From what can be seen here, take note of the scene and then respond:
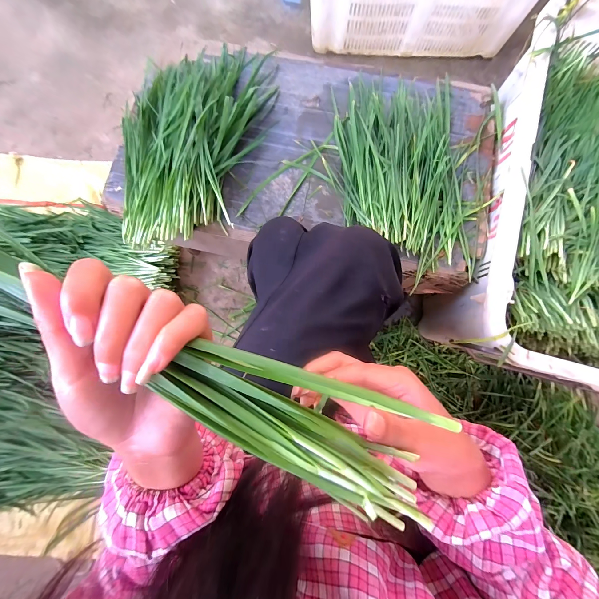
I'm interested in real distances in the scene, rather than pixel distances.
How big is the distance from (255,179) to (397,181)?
0.863 ft

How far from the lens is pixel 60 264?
0.741 meters

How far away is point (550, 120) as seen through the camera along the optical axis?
1.821 ft

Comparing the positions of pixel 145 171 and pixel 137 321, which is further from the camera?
pixel 145 171

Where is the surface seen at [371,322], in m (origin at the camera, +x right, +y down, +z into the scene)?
(0.074, 0.024, 0.285)

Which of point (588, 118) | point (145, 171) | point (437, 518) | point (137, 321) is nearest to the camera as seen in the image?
point (137, 321)

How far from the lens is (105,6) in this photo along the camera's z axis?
98.0 centimetres

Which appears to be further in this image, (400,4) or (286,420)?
(400,4)

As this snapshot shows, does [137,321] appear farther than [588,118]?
No

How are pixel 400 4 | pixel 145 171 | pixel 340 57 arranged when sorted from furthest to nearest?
pixel 340 57, pixel 400 4, pixel 145 171

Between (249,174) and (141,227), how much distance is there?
0.217 m

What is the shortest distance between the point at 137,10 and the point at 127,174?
36.42 inches

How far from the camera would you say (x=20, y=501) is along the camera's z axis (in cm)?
70.4

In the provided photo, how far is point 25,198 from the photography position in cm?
85.8

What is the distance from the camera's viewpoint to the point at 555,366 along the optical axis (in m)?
0.404

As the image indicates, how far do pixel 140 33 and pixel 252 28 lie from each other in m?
0.383

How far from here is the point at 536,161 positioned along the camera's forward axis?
0.527 metres

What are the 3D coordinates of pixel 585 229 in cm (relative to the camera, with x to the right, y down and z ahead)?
(48.7, -11.9, 47.2)

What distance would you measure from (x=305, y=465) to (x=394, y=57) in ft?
3.925

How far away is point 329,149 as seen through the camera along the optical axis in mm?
534

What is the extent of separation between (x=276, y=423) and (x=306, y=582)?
5.98 inches

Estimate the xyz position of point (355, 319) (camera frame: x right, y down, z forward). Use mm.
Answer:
(54, 19, 270)

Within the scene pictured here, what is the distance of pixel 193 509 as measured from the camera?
166 millimetres
